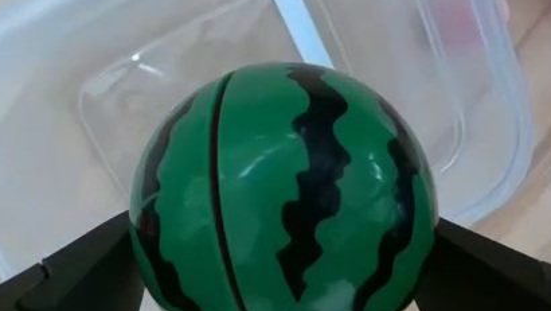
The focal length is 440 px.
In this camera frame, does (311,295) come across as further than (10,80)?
No

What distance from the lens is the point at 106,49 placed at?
0.194m

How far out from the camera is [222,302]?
7.5cm

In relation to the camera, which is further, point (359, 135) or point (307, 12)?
point (307, 12)

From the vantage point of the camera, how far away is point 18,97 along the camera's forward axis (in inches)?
7.55

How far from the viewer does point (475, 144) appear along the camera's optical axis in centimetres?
24.0

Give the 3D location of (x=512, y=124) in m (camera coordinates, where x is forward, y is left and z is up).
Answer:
(0.241, -0.125, 0.016)

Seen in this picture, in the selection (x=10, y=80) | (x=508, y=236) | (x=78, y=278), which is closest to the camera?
(x=78, y=278)

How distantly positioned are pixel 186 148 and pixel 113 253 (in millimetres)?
24

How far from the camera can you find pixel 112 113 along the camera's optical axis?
20.2 cm

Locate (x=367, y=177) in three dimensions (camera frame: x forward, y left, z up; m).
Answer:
(0.077, -0.016, -0.004)

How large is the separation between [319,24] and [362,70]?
0.103 ft

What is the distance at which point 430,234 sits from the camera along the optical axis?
0.284ft

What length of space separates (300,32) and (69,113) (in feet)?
0.381

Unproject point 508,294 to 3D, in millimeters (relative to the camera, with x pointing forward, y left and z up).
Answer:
(72, -37, -22)

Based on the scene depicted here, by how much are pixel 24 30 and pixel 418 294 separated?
0.189m

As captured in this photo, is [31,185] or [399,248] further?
[31,185]

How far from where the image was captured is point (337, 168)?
7.6 centimetres

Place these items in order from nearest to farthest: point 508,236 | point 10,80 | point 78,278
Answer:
point 78,278, point 10,80, point 508,236

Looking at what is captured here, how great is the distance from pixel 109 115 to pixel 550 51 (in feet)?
0.739

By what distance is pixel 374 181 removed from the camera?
78 mm

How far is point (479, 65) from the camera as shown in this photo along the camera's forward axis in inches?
9.03
